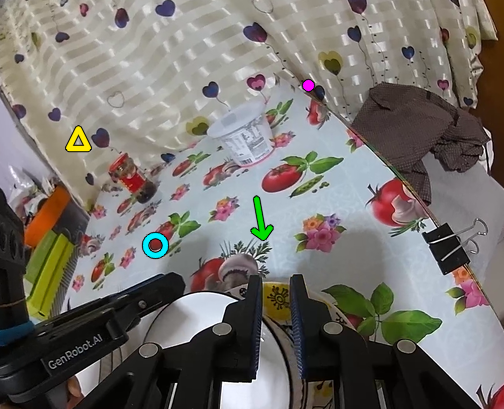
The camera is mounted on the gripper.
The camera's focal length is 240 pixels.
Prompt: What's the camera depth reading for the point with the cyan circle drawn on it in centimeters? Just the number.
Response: 42.8

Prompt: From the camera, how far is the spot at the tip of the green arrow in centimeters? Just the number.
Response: 30.3

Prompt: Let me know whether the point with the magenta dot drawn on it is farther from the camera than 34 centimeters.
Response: Yes.

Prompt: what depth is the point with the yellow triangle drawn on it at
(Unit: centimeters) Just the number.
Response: 61.6

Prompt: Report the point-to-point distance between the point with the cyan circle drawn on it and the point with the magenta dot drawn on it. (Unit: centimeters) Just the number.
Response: 51.8

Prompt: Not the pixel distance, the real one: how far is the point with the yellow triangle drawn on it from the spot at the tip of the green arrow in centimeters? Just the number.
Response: 71.8

